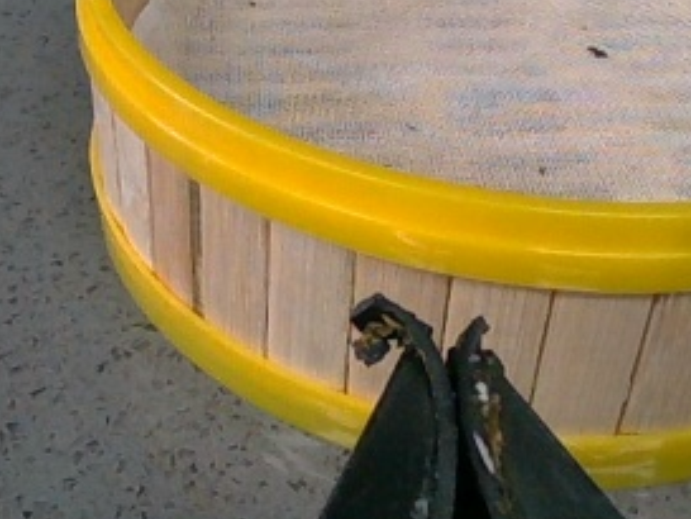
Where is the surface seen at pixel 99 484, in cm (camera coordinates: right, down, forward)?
(-4.7, 4.3, 19.6)

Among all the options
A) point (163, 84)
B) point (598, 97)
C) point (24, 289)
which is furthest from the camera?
point (598, 97)

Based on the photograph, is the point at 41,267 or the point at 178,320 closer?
the point at 178,320

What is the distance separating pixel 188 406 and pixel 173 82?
69 mm

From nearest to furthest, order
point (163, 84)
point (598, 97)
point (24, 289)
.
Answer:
point (163, 84) → point (24, 289) → point (598, 97)

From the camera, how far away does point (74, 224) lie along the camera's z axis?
257mm

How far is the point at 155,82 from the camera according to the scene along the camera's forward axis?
0.19 metres

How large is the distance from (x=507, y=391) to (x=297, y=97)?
174 millimetres

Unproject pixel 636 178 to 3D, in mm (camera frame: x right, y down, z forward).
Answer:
(68, -19, 236)

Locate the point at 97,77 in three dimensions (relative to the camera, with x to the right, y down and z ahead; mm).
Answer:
(-52, -38, 207)

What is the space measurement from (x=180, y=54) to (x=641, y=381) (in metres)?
0.15

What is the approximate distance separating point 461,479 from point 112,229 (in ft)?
0.54

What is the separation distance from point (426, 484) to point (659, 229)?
9.8cm

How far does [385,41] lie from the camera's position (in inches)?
11.11

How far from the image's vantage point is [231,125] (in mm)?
177

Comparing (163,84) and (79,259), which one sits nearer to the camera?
(163,84)

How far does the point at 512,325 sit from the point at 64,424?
0.09m

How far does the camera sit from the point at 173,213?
0.20 m

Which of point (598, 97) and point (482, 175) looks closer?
point (482, 175)

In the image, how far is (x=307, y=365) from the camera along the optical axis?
7.81 inches

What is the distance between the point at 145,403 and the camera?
0.21 meters

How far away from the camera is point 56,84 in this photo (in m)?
0.31

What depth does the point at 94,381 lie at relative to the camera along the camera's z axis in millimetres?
216
